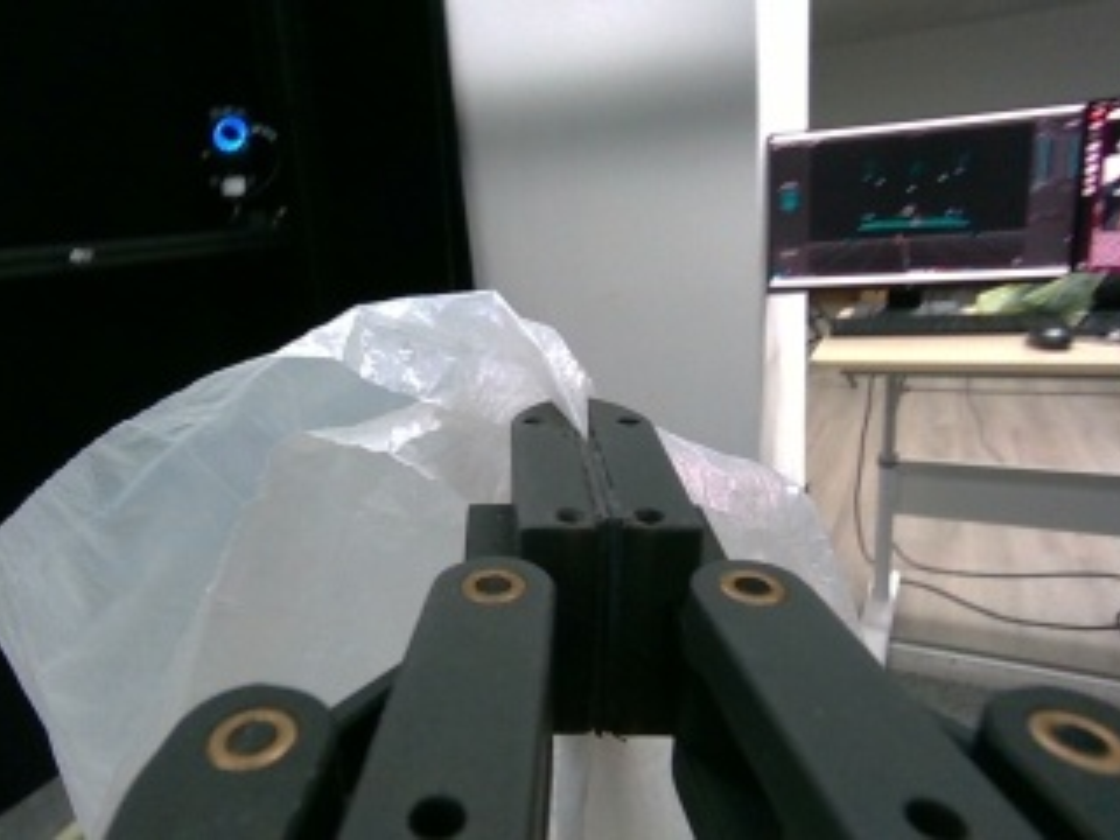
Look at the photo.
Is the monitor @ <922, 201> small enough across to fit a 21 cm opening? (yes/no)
no
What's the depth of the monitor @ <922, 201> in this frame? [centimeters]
around 163.7 cm
